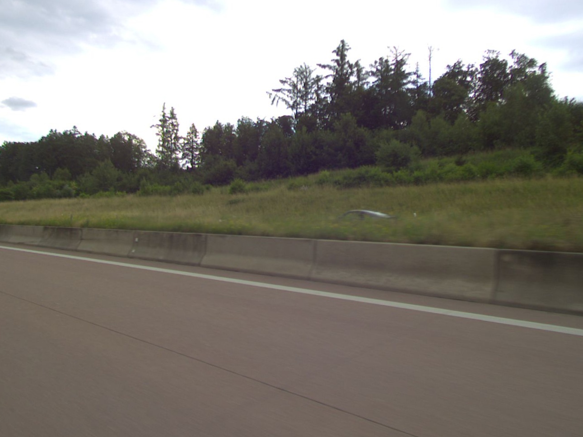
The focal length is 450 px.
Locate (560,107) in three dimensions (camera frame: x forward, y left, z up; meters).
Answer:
(43.54, -25.58, 10.32)

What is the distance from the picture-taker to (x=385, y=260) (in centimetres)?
822

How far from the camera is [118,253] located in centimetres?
1396

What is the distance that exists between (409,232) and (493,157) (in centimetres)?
4469

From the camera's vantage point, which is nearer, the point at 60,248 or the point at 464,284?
the point at 464,284

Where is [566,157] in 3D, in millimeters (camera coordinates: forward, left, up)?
(35582, -21315, 4585)

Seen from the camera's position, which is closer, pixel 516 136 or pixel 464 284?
pixel 464 284

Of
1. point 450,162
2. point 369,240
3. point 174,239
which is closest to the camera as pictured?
point 369,240

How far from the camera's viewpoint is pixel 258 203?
1897 inches

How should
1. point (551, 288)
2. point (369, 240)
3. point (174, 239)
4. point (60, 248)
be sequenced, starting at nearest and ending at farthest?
point (551, 288)
point (369, 240)
point (174, 239)
point (60, 248)

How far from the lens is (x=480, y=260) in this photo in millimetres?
7209

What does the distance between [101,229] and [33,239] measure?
559cm

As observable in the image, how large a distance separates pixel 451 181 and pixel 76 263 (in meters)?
33.8

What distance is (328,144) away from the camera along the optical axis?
6908 cm

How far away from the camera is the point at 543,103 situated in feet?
170

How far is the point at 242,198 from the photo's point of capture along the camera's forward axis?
171ft

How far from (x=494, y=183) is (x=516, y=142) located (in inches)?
740

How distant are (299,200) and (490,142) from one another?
26.1 metres

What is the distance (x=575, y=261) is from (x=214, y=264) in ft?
24.5

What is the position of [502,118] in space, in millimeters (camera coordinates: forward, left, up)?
(52312, -24228, 11221)

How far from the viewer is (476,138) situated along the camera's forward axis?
2133 inches

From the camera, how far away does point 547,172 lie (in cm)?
3641
